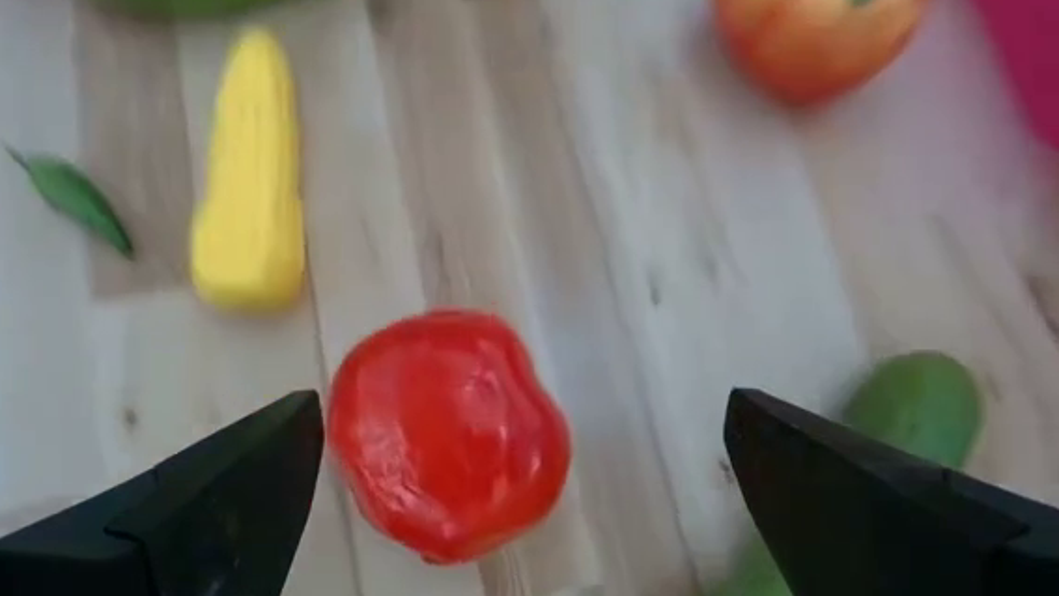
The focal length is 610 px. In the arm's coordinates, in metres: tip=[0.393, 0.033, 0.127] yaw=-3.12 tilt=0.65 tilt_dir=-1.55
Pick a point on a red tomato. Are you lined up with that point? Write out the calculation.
Red tomato: pixel (447, 423)
Spot straight below the gripper: (505, 450)
Gap right in the picture ≈ -0.018 m
Gap up in the picture ≈ 0.007 m
Picture right, in the arm's axes = (cos(yaw), sin(yaw)) = (cos(-3.12), sin(-3.12)) = (-1.000, -0.022)
Picture up, in the arm's axes = (-sin(yaw), cos(yaw)) = (0.022, -1.000)
Move = gap right · picture right + gap up · picture up = -0.018 · (-1.000, -0.022) + 0.007 · (0.022, -1.000) = (0.018, -0.007) m
Goal = tip + move = (0.393, 0.033) + (0.018, -0.007) = (0.411, 0.026) m
Distance to move = √(0.018² + (-0.007)²) = 0.019 m
Lined up (within 0.02 m)? 0.019 < 0.02, so yes
